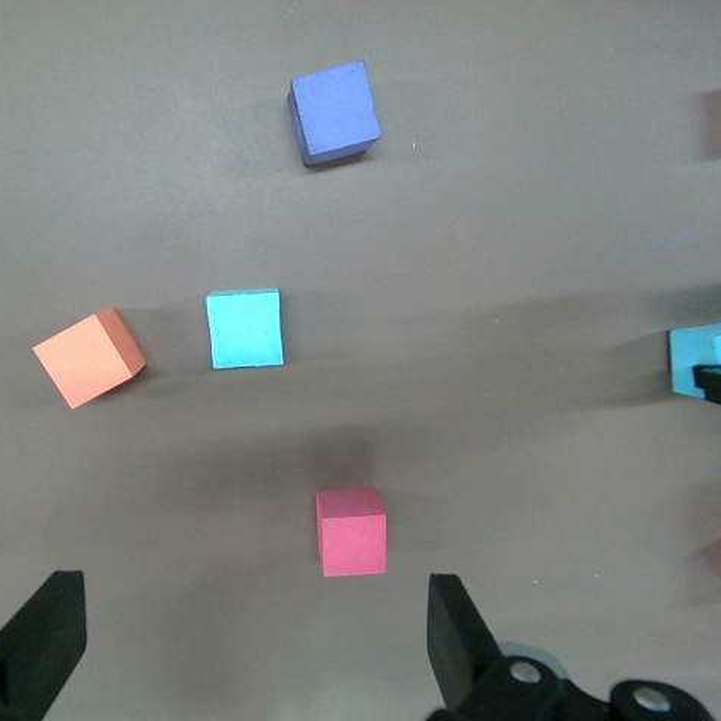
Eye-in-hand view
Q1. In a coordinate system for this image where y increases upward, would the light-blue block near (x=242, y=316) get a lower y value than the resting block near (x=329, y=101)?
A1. yes

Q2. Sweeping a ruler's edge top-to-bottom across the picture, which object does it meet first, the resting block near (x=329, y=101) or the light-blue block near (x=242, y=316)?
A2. the resting block

